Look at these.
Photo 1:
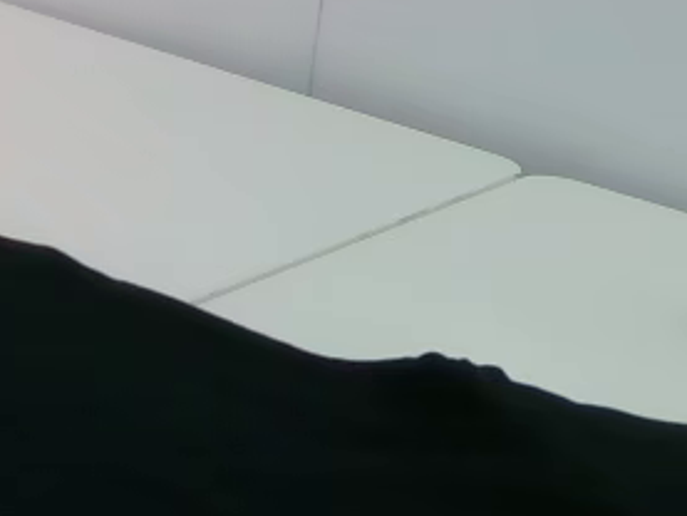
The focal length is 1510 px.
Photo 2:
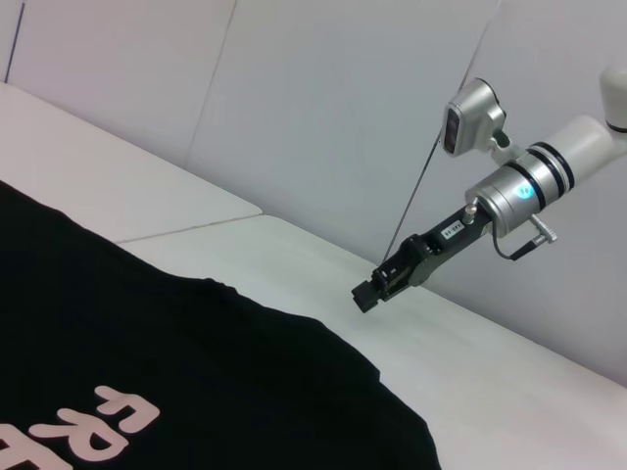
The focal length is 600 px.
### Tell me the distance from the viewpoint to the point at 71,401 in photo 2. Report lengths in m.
0.361

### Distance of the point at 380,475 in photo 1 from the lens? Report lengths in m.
0.507

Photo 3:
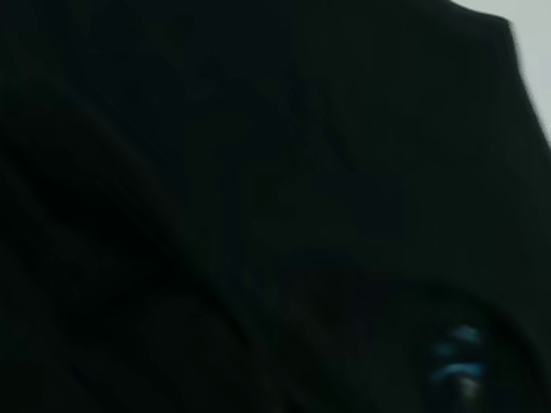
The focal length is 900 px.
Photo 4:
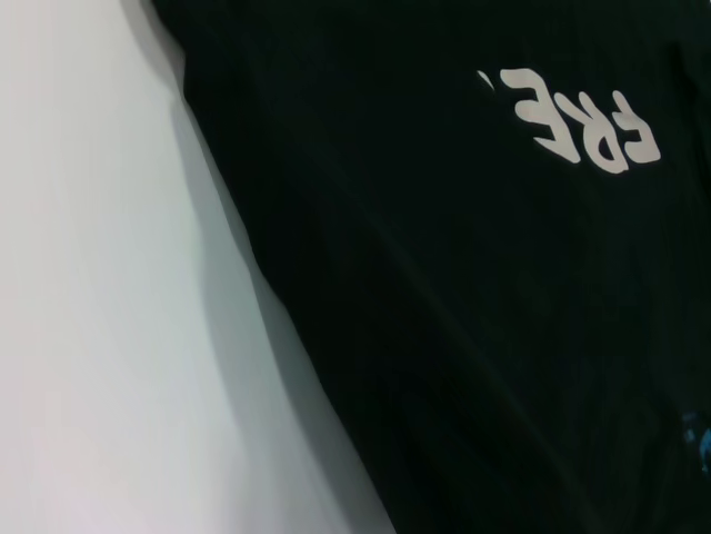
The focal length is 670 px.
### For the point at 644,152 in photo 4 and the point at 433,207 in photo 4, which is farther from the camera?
point at 644,152 in photo 4

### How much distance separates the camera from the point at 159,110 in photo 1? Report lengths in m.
0.908

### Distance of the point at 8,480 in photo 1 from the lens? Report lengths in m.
0.475

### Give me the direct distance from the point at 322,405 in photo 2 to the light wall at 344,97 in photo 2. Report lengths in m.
0.535

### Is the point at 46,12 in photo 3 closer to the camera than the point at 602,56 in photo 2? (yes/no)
Yes

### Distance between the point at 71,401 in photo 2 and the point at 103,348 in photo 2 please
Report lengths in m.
0.068

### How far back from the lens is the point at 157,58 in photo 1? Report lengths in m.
1.024

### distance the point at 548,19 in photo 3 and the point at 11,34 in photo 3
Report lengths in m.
0.617

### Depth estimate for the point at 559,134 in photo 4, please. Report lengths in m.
0.328

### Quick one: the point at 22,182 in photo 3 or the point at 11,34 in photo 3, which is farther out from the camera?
point at 11,34 in photo 3

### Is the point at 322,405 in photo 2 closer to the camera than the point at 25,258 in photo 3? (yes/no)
No

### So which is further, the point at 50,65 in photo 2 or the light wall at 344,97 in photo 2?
point at 50,65 in photo 2

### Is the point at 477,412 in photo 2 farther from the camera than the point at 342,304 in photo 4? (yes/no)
Yes

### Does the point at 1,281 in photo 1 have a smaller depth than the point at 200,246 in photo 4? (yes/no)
No

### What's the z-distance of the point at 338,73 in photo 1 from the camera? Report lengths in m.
0.994

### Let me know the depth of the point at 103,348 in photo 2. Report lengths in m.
0.425

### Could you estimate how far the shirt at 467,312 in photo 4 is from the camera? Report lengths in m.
0.243

